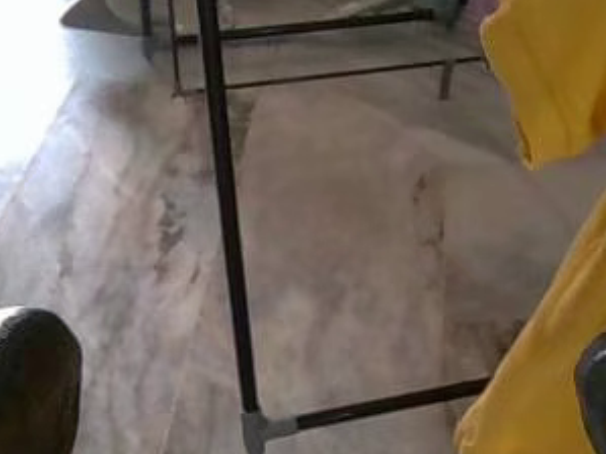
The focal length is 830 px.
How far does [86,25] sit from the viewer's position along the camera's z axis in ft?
4.63

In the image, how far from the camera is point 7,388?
0.255 feet

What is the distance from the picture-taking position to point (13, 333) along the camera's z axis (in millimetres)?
87

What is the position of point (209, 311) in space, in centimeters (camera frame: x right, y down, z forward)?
(-11.3, 10.7, 103.4)

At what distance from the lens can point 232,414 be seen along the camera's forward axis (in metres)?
0.93

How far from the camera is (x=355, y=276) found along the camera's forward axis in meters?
1.09

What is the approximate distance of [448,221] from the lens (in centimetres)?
117.2

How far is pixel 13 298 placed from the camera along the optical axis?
1.04 meters

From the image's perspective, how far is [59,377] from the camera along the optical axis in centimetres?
9.0

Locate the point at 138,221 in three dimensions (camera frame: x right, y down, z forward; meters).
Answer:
(-0.222, -0.005, 1.147)

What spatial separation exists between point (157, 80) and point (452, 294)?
623 millimetres

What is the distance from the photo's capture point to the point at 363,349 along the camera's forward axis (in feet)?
3.29

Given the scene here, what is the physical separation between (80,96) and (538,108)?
1065 millimetres

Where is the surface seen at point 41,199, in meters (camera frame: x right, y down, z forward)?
(-0.362, -0.036, 1.170)
